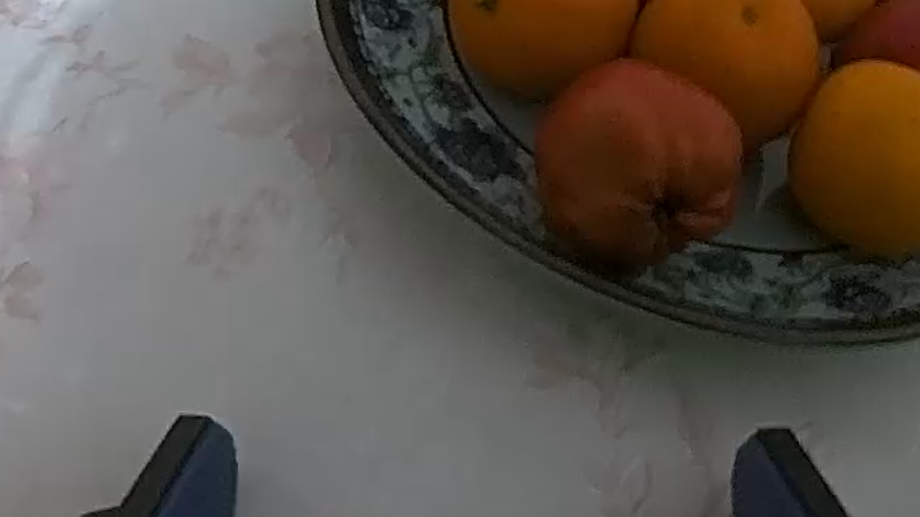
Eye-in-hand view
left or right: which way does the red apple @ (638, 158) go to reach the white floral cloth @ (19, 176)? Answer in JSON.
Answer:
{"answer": "left"}
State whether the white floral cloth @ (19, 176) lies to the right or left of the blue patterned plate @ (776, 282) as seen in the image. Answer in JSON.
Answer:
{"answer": "left"}
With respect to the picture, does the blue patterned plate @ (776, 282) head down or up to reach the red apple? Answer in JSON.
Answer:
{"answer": "up"}
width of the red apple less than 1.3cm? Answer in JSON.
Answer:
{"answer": false}
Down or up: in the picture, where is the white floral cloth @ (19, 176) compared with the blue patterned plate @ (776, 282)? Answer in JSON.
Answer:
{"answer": "up"}
